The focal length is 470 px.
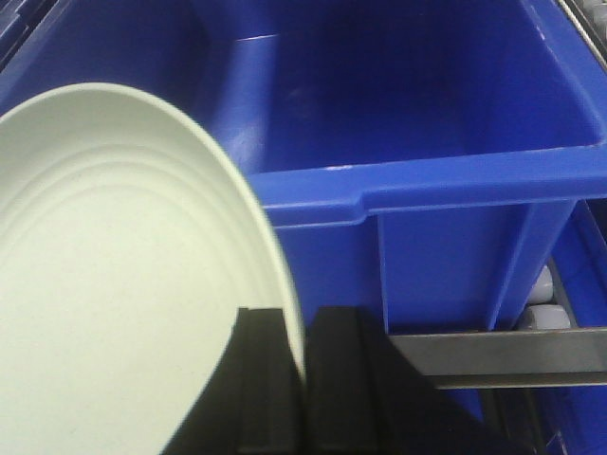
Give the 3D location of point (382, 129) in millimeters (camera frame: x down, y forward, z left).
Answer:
(-87, 490, -83)

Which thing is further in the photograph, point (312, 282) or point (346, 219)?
point (312, 282)

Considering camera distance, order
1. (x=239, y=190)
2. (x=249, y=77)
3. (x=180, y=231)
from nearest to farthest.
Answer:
(x=239, y=190), (x=180, y=231), (x=249, y=77)

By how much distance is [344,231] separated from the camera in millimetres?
228

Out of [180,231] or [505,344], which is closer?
[180,231]

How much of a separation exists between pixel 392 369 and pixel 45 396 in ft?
0.461

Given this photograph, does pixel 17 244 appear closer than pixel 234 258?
No

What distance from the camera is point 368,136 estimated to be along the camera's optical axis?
1.595 feet

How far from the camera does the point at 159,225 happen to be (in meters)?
0.157

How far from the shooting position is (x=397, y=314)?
30.0 cm

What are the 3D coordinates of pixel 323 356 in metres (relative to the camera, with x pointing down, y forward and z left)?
(0.028, 0.091, -0.004)

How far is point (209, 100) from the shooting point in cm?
56.9

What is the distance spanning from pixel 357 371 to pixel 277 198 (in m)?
0.119

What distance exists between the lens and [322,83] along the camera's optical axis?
0.554 metres

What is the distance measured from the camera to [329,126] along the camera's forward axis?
1.658 ft

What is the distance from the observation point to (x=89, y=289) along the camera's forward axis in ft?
0.555

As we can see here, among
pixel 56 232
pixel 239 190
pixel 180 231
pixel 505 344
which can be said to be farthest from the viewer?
pixel 505 344

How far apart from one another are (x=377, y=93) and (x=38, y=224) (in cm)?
41.5

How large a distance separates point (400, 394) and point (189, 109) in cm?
53.3

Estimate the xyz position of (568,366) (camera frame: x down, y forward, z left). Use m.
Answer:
(0.111, 0.340, -0.191)

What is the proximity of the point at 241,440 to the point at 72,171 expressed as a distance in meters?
0.135

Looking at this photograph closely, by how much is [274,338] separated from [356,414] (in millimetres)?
24

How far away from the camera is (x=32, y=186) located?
0.180 metres
